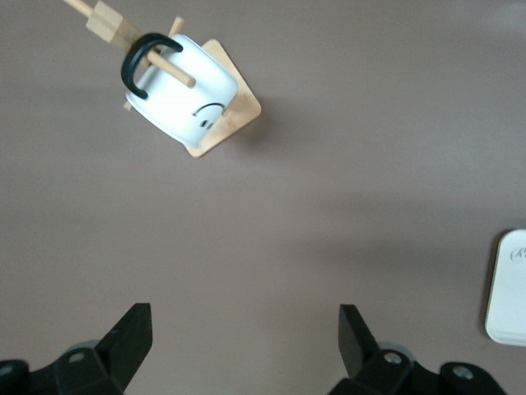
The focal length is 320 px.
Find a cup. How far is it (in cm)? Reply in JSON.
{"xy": [185, 111], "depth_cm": 31.6}
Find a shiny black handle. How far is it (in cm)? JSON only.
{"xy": [149, 40], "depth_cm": 28.0}
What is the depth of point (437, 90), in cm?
57.2
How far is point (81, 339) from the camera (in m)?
0.674
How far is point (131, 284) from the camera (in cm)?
65.3
